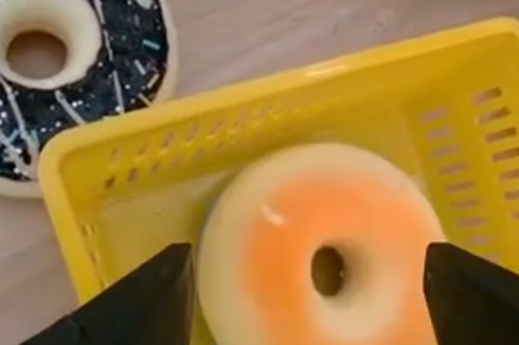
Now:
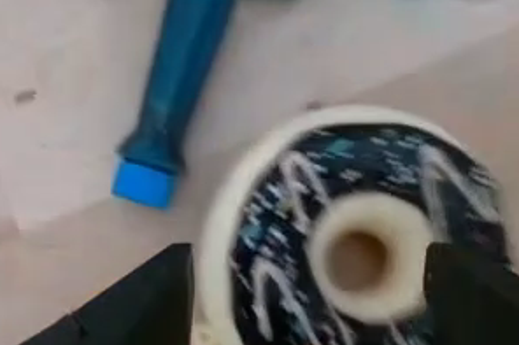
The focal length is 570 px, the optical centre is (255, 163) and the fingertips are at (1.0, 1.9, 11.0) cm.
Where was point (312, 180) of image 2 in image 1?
out of view
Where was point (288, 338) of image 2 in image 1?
out of view
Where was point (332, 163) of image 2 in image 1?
out of view
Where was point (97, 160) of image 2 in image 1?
out of view
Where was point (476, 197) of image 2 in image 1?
out of view
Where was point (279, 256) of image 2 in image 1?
out of view
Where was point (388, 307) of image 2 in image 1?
[58, 80]
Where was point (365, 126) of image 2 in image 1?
out of view
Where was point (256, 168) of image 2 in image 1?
out of view
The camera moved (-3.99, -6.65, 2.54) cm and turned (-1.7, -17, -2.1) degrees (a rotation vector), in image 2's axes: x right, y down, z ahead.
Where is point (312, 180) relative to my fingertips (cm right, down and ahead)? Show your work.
Same point in image 1: out of view, so can't triangulate
Depth ≈ 14.4 cm
Right of the camera = (x - centre x) · depth / focal length = (312 - 255) · 14.4 / 570 = 1.4 cm
Down from the camera = (y - centre y) · depth / focal length = (180 - 163) · 14.4 / 570 = 0.4 cm
Offset = (right, down, depth) - fingertips = (1.4, 0.4, 14.4) - (1.0, 1.9, 11.0) = (0.4, -1.5, 3.4) cm
Between the fingers? no
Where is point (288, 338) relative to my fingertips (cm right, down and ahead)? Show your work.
Same point in image 1: out of view, so can't triangulate
Depth ≈ 13.7 cm
Right of the camera = (x - centre x) · depth / focal length = (288 - 255) · 13.7 / 570 = 0.8 cm
Down from the camera = (y - centre y) · depth / focal length = (338 - 163) · 13.7 / 570 = 4.2 cm
Offset = (right, down, depth) - fingertips = (0.8, 4.2, 13.7) - (1.0, 1.9, 11.0) = (-0.2, 2.3, 2.7) cm
Between the fingers? no
